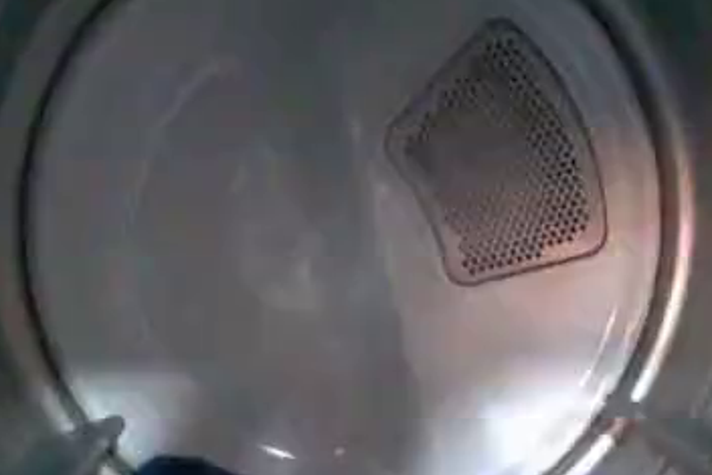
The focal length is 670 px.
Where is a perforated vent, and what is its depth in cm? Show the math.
Pixel: (500, 160)
Edges: (447, 63), (549, 263)
Apparent span = √((549 − 447)² + (263 − 63)²) = 225 px
True span ≈ 1.6 cm
Depth = focal length × true span / apparent span = 670 × 1.6 / 225 = 4.8 cm
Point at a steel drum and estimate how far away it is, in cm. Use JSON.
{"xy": [308, 269], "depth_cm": 5.1}
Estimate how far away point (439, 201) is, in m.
0.05
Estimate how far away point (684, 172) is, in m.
0.05
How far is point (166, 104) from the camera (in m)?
0.05
